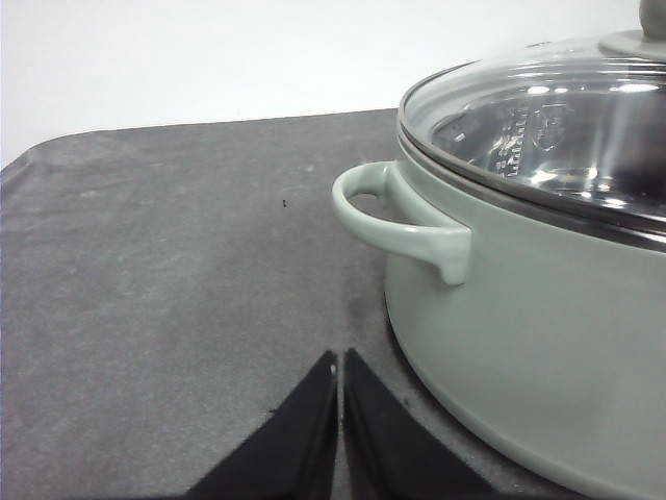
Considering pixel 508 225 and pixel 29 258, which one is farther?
pixel 29 258

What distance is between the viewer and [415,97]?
25.8 cm

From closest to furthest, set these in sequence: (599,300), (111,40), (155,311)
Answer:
(599,300), (155,311), (111,40)

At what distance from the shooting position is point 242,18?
63.9 cm

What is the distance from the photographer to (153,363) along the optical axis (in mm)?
297

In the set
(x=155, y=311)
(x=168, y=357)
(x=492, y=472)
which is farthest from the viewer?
(x=155, y=311)

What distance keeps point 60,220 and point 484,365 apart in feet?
1.429

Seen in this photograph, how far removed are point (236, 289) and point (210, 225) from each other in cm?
11.0

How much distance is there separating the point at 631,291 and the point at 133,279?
342 mm

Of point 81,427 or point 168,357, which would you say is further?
point 168,357

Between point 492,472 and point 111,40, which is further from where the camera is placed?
point 111,40

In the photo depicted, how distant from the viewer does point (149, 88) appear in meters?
0.667

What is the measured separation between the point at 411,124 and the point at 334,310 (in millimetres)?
150

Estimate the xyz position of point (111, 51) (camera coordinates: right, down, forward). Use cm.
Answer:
(-31.5, -26.5, 63.8)

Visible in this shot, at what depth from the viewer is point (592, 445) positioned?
0.172m

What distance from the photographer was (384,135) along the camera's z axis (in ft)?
2.091

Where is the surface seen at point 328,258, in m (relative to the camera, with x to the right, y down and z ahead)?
(-0.015, 0.008, 0.387)

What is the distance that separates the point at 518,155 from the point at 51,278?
1.204 feet

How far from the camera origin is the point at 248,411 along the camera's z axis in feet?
0.862

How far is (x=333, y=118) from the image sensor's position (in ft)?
2.337

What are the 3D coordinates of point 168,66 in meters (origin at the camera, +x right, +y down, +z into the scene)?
(-0.246, -0.253, 0.656)

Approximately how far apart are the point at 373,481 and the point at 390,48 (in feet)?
2.277

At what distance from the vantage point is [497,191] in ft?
0.522
